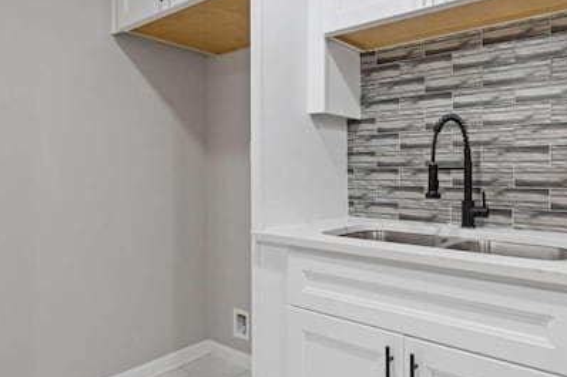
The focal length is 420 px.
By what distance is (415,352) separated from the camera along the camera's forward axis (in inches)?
46.3

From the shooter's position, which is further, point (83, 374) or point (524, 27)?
point (83, 374)

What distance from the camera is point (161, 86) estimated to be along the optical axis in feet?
7.97

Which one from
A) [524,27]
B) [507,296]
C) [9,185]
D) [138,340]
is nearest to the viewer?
[507,296]

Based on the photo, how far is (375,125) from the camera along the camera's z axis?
191 cm

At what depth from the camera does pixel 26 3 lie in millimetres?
1895

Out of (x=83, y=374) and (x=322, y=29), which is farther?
(x=83, y=374)

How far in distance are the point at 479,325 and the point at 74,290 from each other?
1.84 meters

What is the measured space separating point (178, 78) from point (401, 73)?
4.37ft

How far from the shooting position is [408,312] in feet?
3.92

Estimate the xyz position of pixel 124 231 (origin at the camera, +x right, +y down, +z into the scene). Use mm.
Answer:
(-838, 223, 2296)

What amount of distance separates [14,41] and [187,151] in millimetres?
1004

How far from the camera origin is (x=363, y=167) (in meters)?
1.96

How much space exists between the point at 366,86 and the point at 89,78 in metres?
1.36

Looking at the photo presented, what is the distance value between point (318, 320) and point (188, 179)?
1.46 metres

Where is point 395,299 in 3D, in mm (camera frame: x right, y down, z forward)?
(325, 320, 1222)

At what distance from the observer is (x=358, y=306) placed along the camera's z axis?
4.25 feet

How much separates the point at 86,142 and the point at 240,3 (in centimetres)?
102

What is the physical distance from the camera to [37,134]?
1961 mm

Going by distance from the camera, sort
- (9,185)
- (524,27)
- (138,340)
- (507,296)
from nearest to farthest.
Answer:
1. (507,296)
2. (524,27)
3. (9,185)
4. (138,340)

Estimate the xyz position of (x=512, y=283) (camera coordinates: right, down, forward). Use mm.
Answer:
(555, 230, 1009)

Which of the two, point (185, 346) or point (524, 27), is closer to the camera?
point (524, 27)

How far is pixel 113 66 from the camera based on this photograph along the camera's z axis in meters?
2.20
